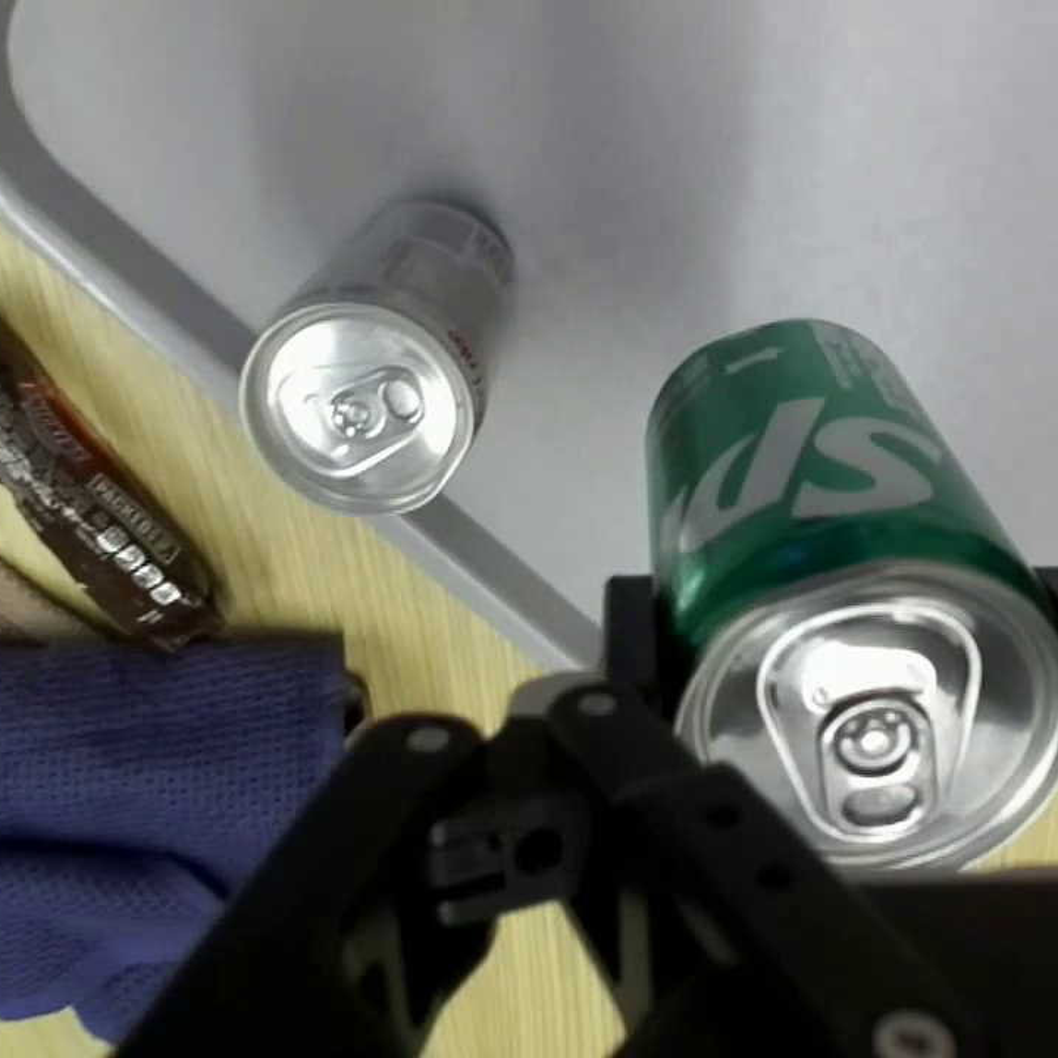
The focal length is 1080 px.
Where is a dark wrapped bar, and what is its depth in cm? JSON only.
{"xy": [50, 470], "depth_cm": 34.3}
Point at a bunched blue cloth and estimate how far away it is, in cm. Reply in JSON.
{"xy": [65, 810], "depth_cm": 36.6}
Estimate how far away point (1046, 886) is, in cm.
9.7
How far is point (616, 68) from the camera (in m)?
0.31
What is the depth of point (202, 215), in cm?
33.1
